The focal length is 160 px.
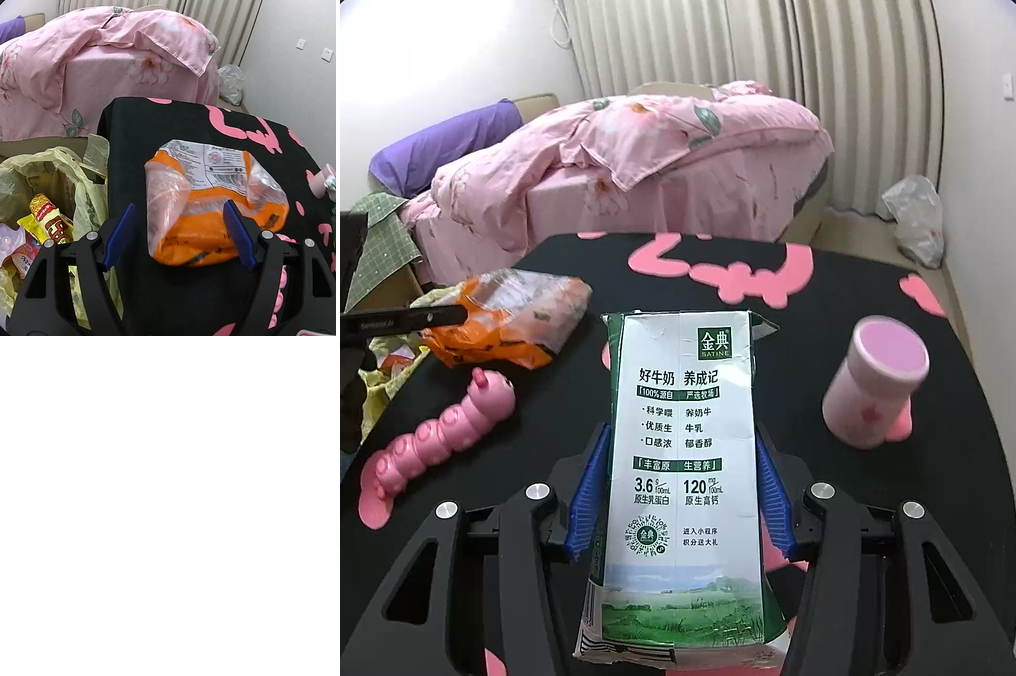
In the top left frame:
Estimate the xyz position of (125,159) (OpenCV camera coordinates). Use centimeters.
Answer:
(-5.0, -1.1, 18.3)

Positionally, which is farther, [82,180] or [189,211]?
[82,180]

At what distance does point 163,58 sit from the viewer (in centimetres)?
29.5

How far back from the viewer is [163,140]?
0.711ft

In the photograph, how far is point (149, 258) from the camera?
0.394 feet

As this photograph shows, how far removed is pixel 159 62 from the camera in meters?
0.30

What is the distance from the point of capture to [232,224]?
91 mm

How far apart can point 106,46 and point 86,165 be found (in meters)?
0.33

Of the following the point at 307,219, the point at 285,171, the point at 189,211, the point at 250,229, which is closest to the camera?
the point at 250,229

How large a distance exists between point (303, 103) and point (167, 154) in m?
1.10

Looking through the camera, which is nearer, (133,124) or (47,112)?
(133,124)

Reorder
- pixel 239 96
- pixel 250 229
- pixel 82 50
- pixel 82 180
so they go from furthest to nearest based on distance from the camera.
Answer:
pixel 239 96 → pixel 82 50 → pixel 82 180 → pixel 250 229

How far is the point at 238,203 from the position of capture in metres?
0.14

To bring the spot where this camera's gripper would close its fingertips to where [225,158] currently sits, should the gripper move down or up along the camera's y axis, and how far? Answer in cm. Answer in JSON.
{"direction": "up", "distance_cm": 4.4}

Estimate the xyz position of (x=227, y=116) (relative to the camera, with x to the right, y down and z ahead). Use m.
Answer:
(0.129, -0.111, 0.314)

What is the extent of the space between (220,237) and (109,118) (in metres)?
0.24

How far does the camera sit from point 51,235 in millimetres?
136

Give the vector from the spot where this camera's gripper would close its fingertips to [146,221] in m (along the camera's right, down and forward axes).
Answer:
(-0.029, 0.017, 0.010)

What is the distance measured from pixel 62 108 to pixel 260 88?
5.214 ft

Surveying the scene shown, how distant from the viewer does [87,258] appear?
0.188 ft

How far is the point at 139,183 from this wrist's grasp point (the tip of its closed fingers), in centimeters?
5.5

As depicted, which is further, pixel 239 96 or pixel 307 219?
pixel 239 96

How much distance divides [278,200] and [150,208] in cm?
12.1

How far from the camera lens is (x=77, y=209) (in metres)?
0.15

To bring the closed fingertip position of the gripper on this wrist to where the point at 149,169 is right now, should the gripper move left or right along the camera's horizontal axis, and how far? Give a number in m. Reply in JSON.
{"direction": "left", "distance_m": 0.023}

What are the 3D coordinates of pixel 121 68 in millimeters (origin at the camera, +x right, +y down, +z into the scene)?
(-113, -233, 308)

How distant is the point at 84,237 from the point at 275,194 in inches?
6.43
